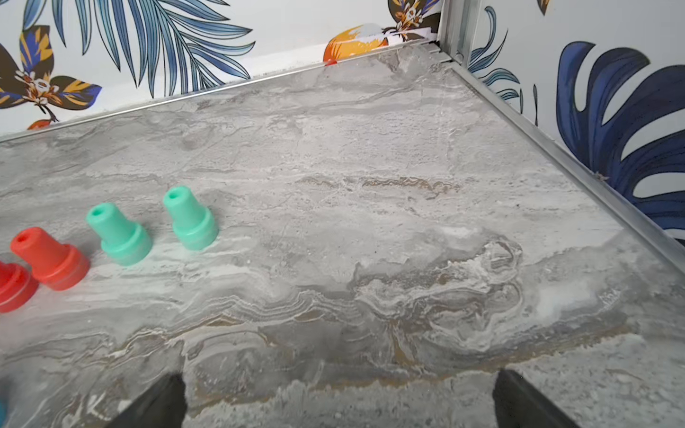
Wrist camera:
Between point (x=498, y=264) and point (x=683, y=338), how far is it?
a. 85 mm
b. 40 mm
a
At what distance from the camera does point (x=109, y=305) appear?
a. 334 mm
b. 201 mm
b
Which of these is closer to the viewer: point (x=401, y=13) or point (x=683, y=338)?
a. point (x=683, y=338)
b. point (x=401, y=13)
a
